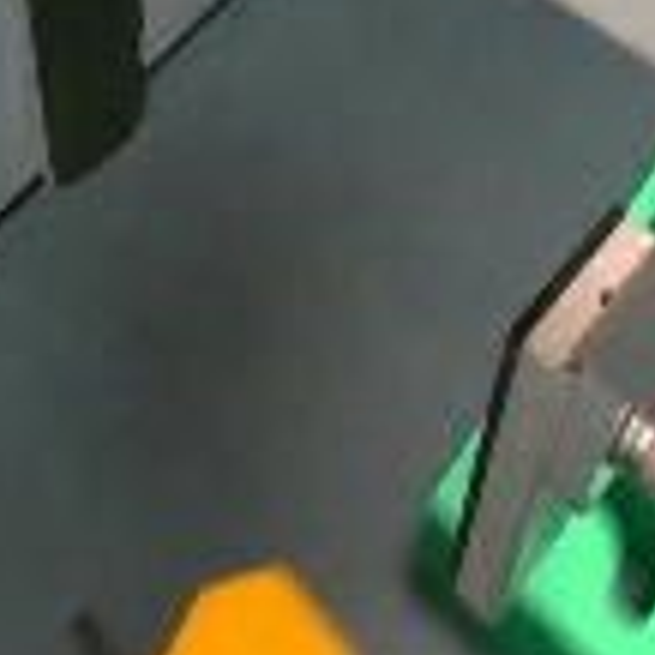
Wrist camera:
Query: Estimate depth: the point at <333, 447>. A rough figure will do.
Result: The point at <333, 447> is at a depth of 15 inches.
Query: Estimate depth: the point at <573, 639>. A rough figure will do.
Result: The point at <573, 639> is at a depth of 12 inches.
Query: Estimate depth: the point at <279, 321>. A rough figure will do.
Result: The point at <279, 321> is at a depth of 16 inches.
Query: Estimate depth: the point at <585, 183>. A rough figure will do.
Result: The point at <585, 183> is at a depth of 18 inches.
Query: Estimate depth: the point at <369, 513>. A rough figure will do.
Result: The point at <369, 513> is at a depth of 15 inches.
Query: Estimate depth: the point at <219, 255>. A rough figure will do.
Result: The point at <219, 255> is at a depth of 17 inches.
